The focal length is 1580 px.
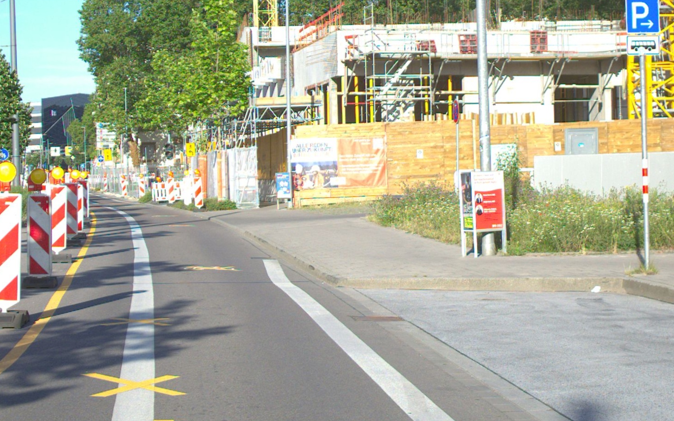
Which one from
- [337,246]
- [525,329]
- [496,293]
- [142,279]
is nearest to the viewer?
[525,329]

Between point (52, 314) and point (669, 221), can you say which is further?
point (669, 221)

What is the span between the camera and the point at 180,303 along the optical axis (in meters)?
17.5

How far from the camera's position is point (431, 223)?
1223 inches

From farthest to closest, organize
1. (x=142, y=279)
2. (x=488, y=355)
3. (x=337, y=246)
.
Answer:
(x=337, y=246), (x=142, y=279), (x=488, y=355)

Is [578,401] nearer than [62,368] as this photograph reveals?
Yes

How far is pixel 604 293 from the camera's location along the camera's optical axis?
58.7 feet

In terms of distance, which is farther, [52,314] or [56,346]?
[52,314]

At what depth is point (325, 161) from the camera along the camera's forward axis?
5414 centimetres

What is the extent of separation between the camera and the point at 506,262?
21585 millimetres

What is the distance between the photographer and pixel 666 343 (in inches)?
518

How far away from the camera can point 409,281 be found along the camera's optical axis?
19839mm

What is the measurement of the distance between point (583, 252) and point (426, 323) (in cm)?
759

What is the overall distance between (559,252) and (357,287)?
4254 mm

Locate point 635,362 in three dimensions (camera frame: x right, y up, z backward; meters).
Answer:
(2.26, -1.14, -12.01)

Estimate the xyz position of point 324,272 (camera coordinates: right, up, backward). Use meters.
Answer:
(-0.19, -0.90, -23.07)

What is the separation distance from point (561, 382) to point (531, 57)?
63.7m

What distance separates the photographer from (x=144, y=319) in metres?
15.7

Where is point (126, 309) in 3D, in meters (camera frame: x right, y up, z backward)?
(-2.25, -1.05, -16.87)

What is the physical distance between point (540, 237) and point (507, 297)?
6.34m

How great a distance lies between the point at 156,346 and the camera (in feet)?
44.4

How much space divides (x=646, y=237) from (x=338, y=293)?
5.62m

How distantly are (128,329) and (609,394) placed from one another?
5.55m
